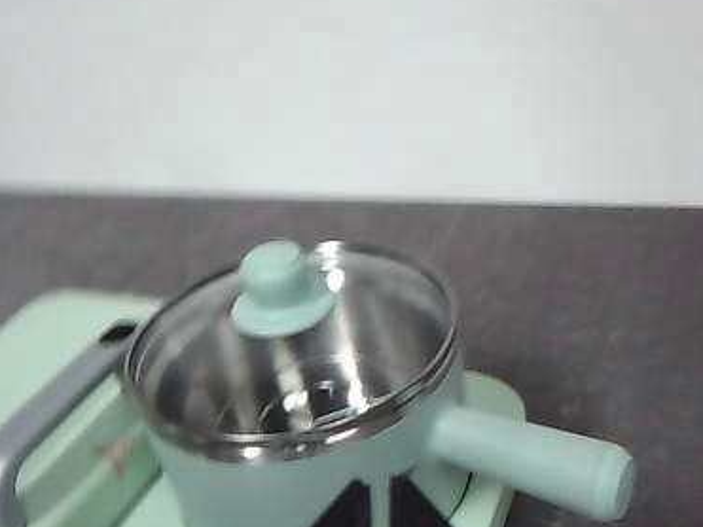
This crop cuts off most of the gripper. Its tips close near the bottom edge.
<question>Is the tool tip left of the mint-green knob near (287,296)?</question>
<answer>nope</answer>
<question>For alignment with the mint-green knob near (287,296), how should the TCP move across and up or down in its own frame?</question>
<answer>left by 39 millimetres, down by 60 millimetres</answer>
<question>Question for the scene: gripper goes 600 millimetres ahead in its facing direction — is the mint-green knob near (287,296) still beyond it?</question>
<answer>nope</answer>
